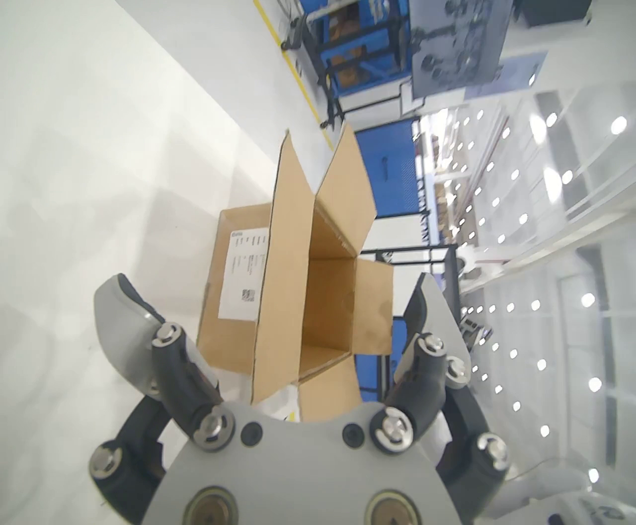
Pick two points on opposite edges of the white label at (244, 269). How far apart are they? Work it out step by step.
True span ≈ 12.7 cm
Opposite edges: (237, 319), (250, 229)
Span in the image = √((250 - 237)² + (319 - 229)²) = 91 px
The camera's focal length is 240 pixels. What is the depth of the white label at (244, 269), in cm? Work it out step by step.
Depth = focal length × true span / span in the image = 240 × 12.7 / 91 = 33.5 cm
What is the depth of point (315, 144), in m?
2.54
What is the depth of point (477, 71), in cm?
217.2
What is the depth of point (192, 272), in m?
0.33
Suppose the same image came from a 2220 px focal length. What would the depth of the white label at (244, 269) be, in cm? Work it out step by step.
Depth = focal length × true span / span in the image = 2220 × 12.7 / 91 = 309.8 cm
